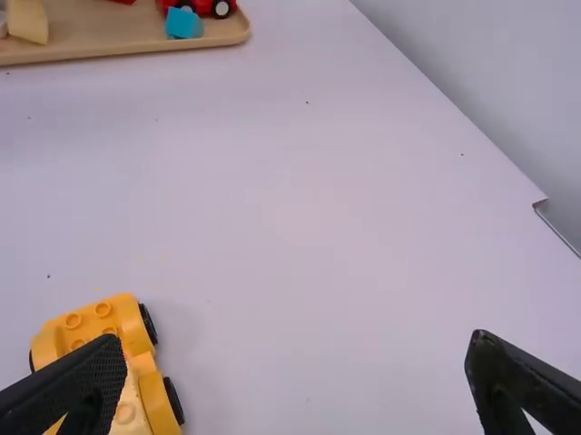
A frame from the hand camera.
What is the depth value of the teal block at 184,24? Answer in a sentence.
Measured from the camera, the teal block at 184,24 is 40.0 cm away.
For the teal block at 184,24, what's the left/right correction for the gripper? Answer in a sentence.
In the left-right direction, the teal block at 184,24 is displaced from the claw by 12.4 cm to the left.
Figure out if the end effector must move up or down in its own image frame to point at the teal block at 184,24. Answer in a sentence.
In this camera frame, the fingers aim at the teal block at 184,24 once they move up.
